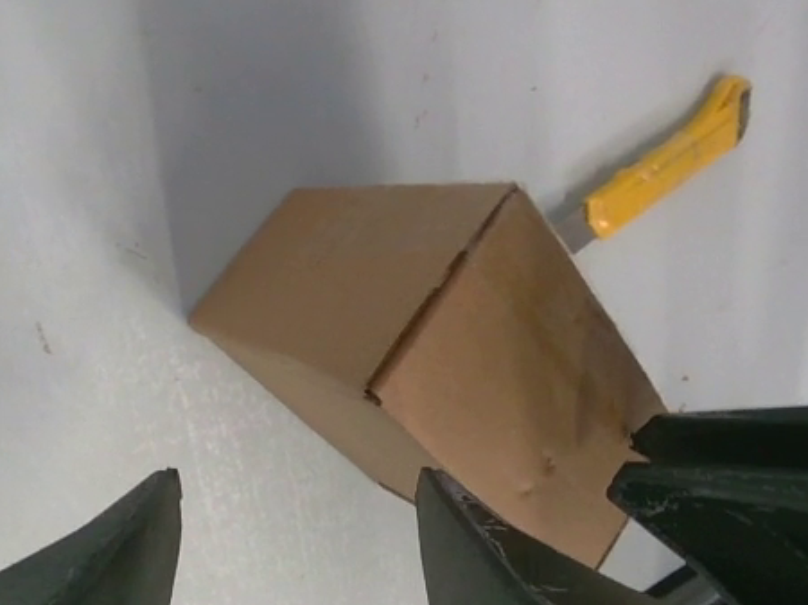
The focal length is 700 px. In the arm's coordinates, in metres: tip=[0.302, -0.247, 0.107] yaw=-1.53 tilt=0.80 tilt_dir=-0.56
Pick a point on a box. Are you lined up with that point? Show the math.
Box: pixel (424, 322)
Spot straight below the gripper: (146, 377)
Offset right in the image ~ 0.032 m
Offset up in the image ~ 0.029 m
Image right, in the arm's axes = (cos(yaw), sin(yaw)) = (cos(-1.53), sin(-1.53)) = (0.041, -0.999)
Image up, in the arm's axes = (-sin(yaw), cos(yaw)) = (0.999, 0.041)
Move = offset right * image right + offset up * image up = 0.032 * (0.041, -0.999) + 0.029 * (0.999, 0.041) = (0.030, -0.031) m
Goal = tip + move = (0.302, -0.247) + (0.030, -0.031) = (0.332, -0.278) m
Length of the move = sqrt(0.030**2 + (-0.031)**2) = 0.043 m
Lined up (within 0.02 m)? 0.043 >= 0.02, so no
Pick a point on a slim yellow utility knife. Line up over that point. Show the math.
Slim yellow utility knife: pixel (715, 130)
Spot straight below the gripper: (146, 377)
Offset right in the image ~ 0.286 m
Offset up in the image ~ 0.090 m
Image right, in the arm's axes = (cos(yaw), sin(yaw)) = (cos(-1.53), sin(-1.53)) = (0.041, -0.999)
Image up, in the arm's axes = (-sin(yaw), cos(yaw)) = (0.999, 0.041)
Move = offset right * image right + offset up * image up = 0.286 * (0.041, -0.999) + 0.090 * (0.999, 0.041) = (0.102, -0.282) m
Goal = tip + move = (0.302, -0.247) + (0.102, -0.282) = (0.404, -0.529) m
Length of the move = sqrt(0.102**2 + (-0.282)**2) = 0.300 m
Already lined up (within 0.02 m)? 0.300 >= 0.02, so no
